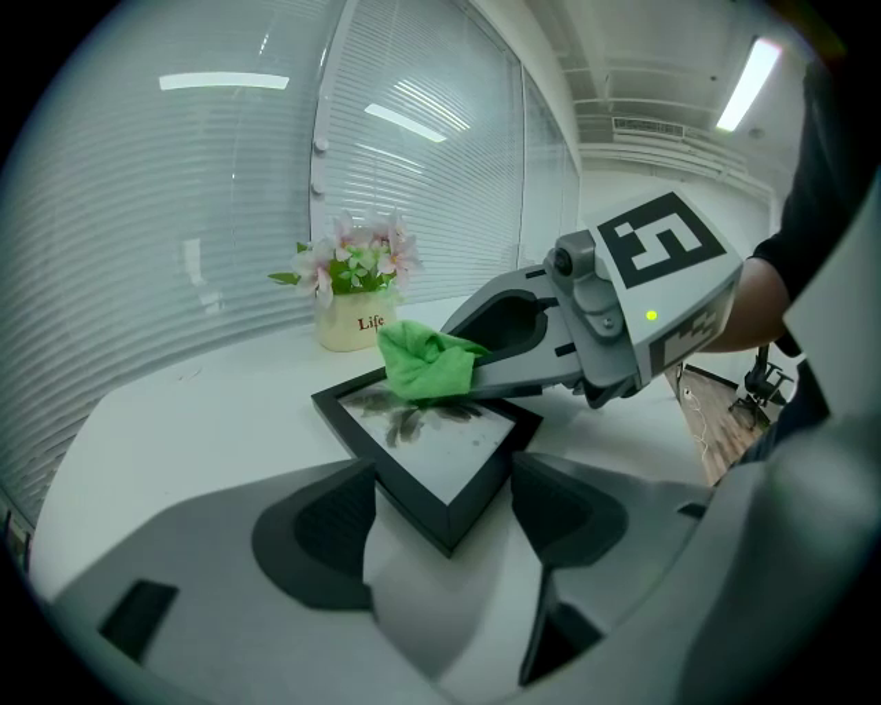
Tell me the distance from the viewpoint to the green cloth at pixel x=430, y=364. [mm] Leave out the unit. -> 137
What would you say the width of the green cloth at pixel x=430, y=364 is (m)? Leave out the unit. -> 0.064
